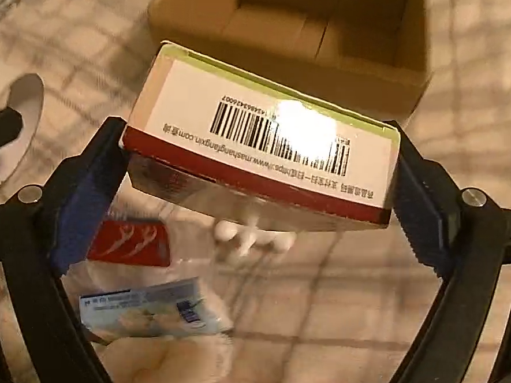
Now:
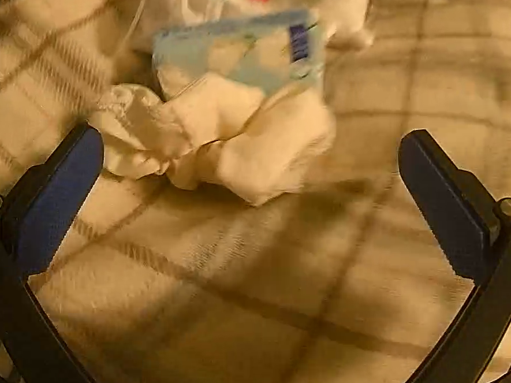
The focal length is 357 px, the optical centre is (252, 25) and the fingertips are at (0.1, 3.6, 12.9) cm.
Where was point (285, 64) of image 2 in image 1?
[183, 324]
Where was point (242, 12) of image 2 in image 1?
[146, 279]
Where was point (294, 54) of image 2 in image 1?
[187, 319]
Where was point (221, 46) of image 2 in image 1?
[128, 319]
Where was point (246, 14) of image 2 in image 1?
[150, 282]
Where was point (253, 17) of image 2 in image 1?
[155, 286]
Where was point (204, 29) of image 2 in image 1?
[115, 299]
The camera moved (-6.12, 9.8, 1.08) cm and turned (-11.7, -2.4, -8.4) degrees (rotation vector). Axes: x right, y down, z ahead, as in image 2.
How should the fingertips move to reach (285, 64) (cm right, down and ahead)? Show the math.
Match in image 1: (183, 324)
Lens distortion: too large to triangulate
Estimated depth ≈ 14.9 cm
Right of the camera = (x - centre x) * depth / focal length = (285 - 252) * 14.9 / 357 = 1.4 cm
Down from the camera = (y - centre y) * depth / focal length = (64 - 25) * 14.9 / 357 = 1.6 cm
From the fingertips = (right, down, depth) - fingertips = (1.4, 1.6, 14.9) - (0.1, 3.6, 12.9) = (1.3, -2.0, 2.0) cm
Is that point where the fingertips would close? no
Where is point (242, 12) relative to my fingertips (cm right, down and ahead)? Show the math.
Match in image 1: (146, 279)
Lens distortion: too large to triangulate
Estimated depth ≈ 16.4 cm
Right of the camera = (x - centre x) * depth / focal length = (242 - 252) * 16.4 / 357 = -0.5 cm
Down from the camera = (y - centre y) * depth / focal length = (12 - 25) * 16.4 / 357 = -0.6 cm
From the fingertips = (right, down, depth) - fingertips = (-0.5, -0.6, 16.4) - (0.1, 3.6, 12.9) = (-0.6, -4.2, 3.5) cm
Is that point where the fingertips would close? no
